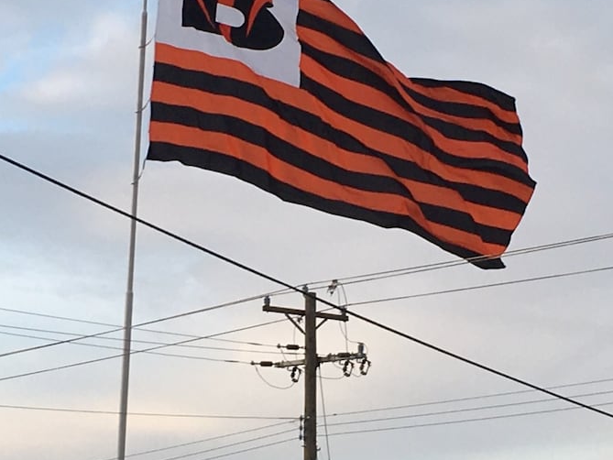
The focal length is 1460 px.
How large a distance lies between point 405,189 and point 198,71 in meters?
3.87

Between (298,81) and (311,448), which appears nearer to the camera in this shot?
(298,81)

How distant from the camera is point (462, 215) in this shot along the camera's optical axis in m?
22.7

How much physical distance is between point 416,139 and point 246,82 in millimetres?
3491

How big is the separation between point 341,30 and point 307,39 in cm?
80

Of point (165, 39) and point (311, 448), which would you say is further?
point (311, 448)

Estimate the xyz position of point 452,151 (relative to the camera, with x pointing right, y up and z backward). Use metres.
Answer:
(2.30, 1.24, -23.17)

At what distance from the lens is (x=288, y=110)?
2096cm

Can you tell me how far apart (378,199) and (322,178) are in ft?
3.32

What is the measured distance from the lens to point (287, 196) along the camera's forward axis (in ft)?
66.6

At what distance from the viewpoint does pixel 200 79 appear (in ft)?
65.6

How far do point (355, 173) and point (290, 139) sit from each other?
3.92ft

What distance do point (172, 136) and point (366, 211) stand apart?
343 centimetres

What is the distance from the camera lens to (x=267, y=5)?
21390 millimetres

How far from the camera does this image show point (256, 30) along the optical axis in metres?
21.1

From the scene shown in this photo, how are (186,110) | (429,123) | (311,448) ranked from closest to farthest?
(186,110)
(429,123)
(311,448)

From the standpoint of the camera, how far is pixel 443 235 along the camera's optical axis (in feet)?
73.0

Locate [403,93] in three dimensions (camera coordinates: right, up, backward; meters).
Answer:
(1.51, 2.14, -22.87)

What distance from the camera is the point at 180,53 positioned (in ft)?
65.6

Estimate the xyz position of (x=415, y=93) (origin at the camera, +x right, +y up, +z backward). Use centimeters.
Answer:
(172, 217, -2318)

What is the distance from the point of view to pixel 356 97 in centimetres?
2225

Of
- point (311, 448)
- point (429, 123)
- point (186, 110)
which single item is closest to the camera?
point (186, 110)

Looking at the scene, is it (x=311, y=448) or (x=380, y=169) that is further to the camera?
(x=311, y=448)
